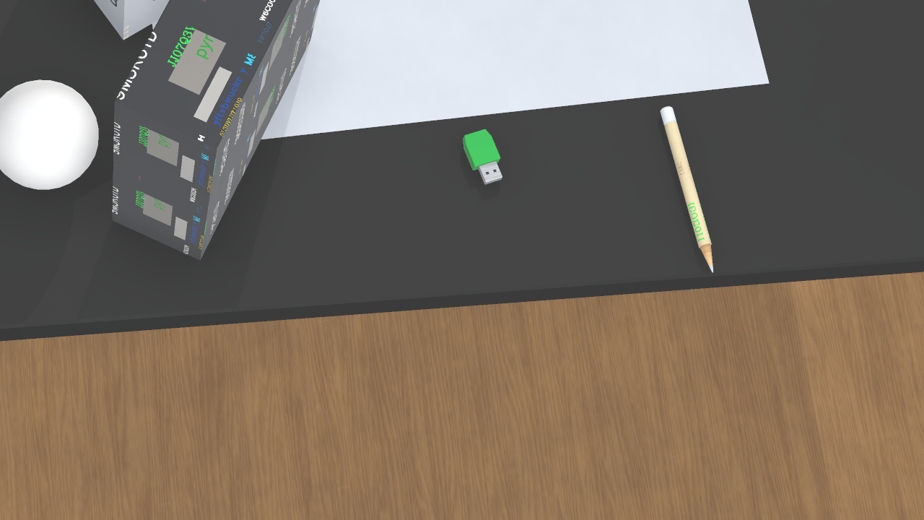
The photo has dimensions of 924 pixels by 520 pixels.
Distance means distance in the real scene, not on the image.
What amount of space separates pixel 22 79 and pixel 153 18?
3.61 inches

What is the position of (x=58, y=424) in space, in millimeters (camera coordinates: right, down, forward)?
(-410, 167, 1978)

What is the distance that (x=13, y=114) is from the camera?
45.55 inches

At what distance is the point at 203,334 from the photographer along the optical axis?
203.5cm

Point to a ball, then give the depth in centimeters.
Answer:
(45, 134), 115.5 centimeters

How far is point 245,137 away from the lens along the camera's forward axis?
1154 mm

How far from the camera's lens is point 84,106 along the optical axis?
1.176 m

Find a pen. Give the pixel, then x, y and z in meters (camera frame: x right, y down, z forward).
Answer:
(687, 183), at (0.148, -0.050, 1.280)

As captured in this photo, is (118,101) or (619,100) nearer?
(118,101)

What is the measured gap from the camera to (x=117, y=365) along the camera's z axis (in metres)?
2.008

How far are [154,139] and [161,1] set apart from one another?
0.201 meters

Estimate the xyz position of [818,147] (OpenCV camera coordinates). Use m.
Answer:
(0.241, -0.076, 1.315)

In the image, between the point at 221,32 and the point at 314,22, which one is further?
the point at 314,22

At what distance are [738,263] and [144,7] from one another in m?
0.418

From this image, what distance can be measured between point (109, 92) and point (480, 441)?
0.897m

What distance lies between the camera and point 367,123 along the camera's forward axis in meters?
1.263

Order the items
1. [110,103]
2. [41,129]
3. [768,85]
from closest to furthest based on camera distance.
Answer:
[41,129] → [110,103] → [768,85]

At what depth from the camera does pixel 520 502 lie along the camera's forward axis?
80.16 inches

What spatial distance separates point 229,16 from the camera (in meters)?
1.066
